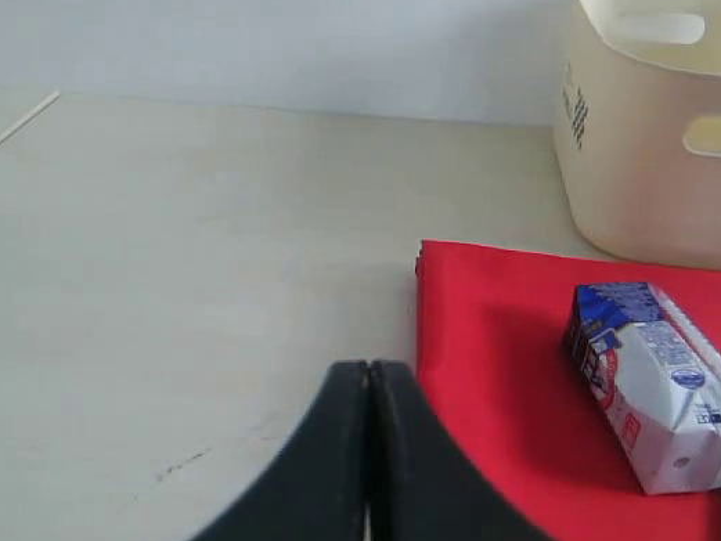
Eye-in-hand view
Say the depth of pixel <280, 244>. 491 millimeters.
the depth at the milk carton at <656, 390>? 315 millimeters.
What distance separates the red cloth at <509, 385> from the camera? 371 millimeters.
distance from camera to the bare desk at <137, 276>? 455 millimeters.
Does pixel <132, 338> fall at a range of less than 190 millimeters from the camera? Nope.
